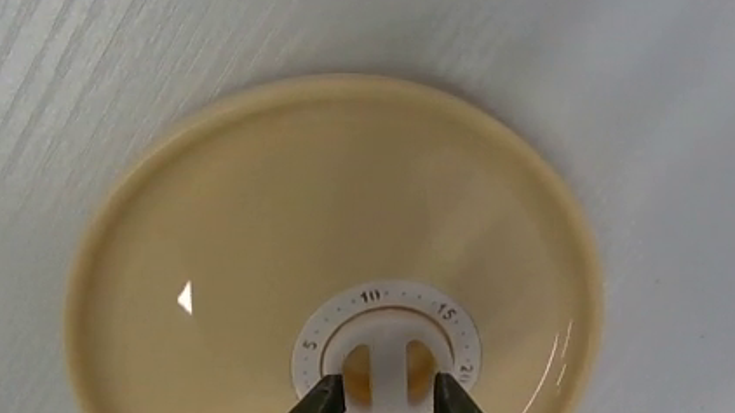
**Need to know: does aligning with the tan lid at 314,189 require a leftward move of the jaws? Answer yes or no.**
Yes

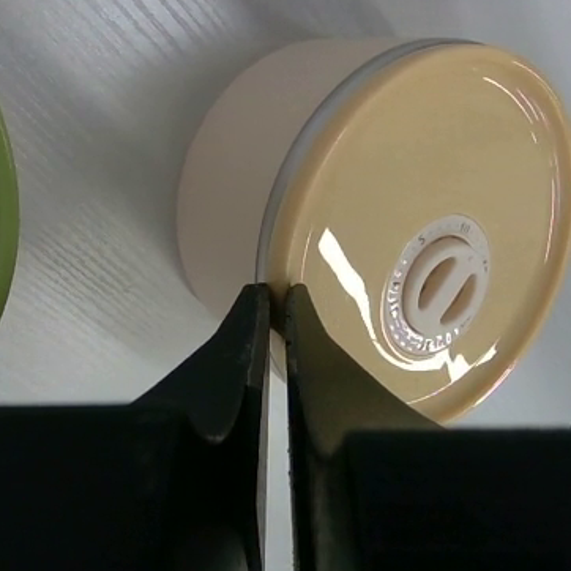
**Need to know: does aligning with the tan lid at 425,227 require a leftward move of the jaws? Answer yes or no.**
No

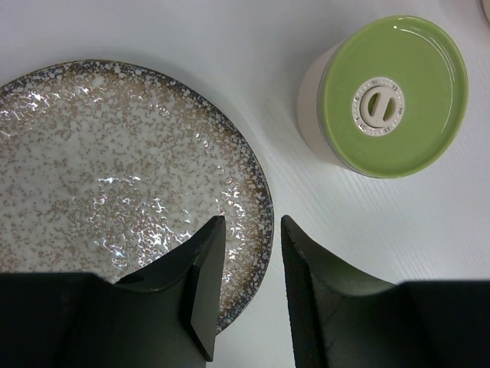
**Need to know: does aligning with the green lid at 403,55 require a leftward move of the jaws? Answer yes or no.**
No

